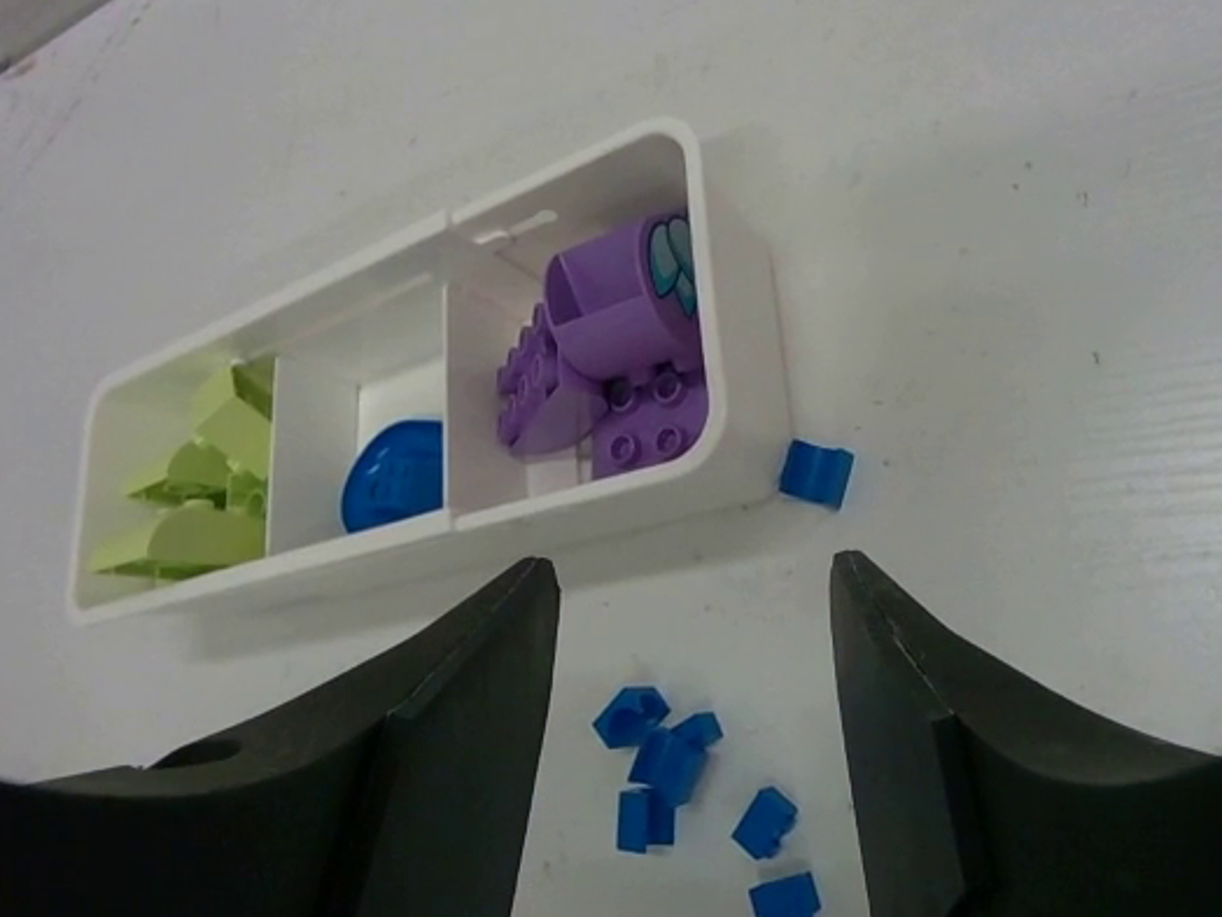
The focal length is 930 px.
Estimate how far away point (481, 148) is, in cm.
36.9
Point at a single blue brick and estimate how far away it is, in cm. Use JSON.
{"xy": [815, 474], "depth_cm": 25.7}
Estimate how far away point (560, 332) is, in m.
0.245
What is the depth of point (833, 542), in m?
0.258
